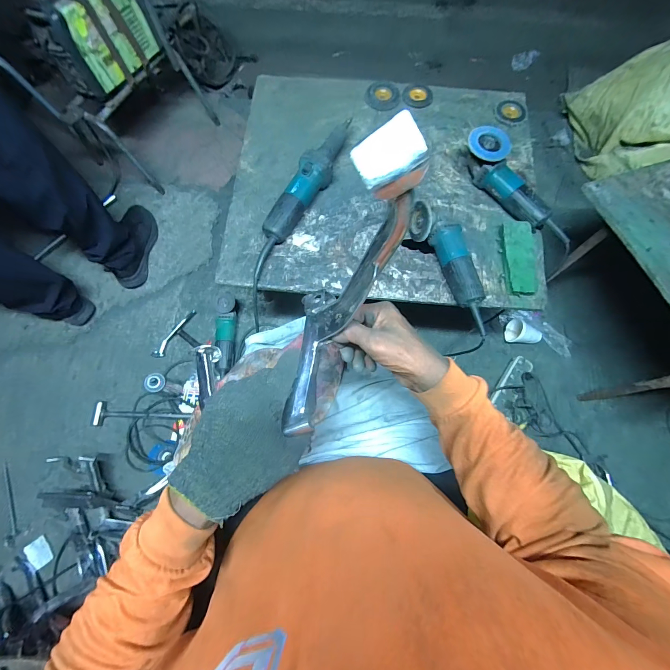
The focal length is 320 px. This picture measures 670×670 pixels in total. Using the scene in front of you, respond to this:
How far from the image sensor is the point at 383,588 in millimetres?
224

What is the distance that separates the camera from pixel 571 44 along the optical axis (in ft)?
5.312

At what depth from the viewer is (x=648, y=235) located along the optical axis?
2.348 feet

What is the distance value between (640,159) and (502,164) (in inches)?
26.43

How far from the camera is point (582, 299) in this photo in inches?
45.03

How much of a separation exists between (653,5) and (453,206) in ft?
6.188

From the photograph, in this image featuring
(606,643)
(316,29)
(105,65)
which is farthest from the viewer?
(316,29)

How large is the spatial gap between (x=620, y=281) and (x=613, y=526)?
0.756 meters

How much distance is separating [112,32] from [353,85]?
0.709 meters

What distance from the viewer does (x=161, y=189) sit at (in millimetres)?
1202

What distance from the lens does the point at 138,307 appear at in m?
1.119

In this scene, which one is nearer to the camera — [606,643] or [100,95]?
[606,643]

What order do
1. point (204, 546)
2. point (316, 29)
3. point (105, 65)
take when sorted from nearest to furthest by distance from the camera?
point (204, 546) < point (105, 65) < point (316, 29)

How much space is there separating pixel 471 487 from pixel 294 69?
82.15 inches

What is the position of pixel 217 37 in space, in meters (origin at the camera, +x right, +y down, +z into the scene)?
(-0.582, -1.479, 1.582)

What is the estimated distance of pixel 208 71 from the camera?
5.012 ft

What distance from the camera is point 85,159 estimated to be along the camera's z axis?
123.4 centimetres

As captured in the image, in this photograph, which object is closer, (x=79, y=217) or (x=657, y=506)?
(x=79, y=217)

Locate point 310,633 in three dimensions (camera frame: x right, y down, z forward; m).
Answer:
(-0.015, 0.184, 0.196)

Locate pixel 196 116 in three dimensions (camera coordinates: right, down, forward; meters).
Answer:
(-0.595, -0.940, 1.370)

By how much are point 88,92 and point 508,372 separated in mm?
1566

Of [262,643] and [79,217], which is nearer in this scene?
[262,643]

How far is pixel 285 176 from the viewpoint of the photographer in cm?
81.1
